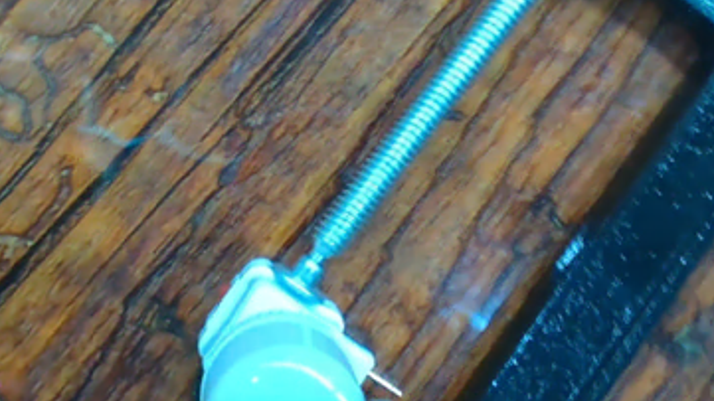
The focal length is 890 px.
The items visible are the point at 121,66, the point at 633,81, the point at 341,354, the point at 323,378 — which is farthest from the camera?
the point at 633,81

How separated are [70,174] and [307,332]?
0.460ft

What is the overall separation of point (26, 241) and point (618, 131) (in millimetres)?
242

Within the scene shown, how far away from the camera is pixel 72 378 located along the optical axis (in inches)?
13.94

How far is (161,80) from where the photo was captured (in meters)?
0.35

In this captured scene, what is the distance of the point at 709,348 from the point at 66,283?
0.867 feet

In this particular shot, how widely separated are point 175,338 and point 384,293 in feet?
0.28

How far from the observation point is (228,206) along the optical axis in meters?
0.36

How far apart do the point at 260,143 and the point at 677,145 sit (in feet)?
0.54

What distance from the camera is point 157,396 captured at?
35.9cm

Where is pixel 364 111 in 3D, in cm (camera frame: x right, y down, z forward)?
(0.3, -3.6, 35.9)

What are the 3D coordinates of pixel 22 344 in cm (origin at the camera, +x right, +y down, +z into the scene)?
(-13.3, 5.7, 35.1)

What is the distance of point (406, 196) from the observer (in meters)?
0.36

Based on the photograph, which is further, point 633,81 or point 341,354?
point 633,81

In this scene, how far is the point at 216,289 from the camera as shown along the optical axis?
358mm

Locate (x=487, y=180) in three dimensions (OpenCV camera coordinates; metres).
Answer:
(0.053, -0.008, 0.367)

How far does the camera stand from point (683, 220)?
1.195 ft

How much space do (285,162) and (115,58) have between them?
79 mm

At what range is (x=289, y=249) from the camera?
0.36m

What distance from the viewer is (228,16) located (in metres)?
0.35

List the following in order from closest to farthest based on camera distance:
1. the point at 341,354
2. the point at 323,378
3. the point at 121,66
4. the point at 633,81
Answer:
1. the point at 323,378
2. the point at 341,354
3. the point at 121,66
4. the point at 633,81

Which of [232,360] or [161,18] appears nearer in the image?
[232,360]

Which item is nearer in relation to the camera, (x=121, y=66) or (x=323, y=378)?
(x=323, y=378)
